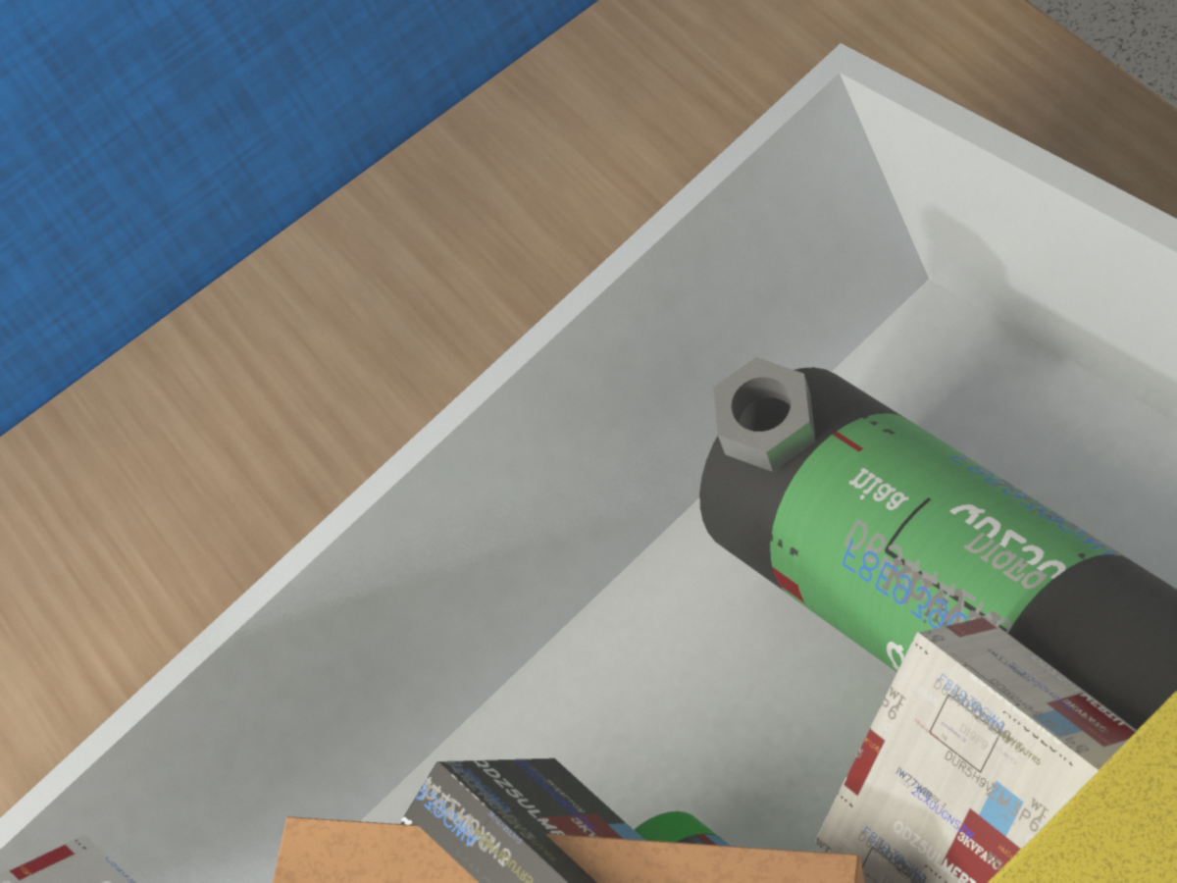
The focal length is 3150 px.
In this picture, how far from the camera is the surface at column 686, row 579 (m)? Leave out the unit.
1.19

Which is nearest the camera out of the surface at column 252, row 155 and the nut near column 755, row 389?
nut near column 755, row 389

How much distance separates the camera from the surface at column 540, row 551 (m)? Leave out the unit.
1.17

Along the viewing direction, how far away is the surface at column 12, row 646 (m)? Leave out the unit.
1.30

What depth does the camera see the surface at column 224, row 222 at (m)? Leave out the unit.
1.39

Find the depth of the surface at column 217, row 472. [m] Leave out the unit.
1.32

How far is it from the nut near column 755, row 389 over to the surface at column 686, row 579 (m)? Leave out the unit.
0.11

